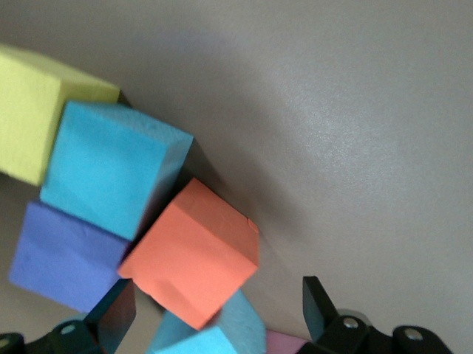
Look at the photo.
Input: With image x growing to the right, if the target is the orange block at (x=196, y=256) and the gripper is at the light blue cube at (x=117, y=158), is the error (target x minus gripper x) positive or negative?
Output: positive
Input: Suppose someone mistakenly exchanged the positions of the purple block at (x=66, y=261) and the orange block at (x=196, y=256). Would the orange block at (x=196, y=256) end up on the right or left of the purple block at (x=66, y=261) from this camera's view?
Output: left
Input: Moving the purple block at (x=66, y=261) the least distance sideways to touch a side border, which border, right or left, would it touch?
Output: left
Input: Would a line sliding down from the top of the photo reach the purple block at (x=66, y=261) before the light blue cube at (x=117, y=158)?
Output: no
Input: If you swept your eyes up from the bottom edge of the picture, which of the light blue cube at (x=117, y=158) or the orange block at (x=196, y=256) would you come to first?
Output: the orange block
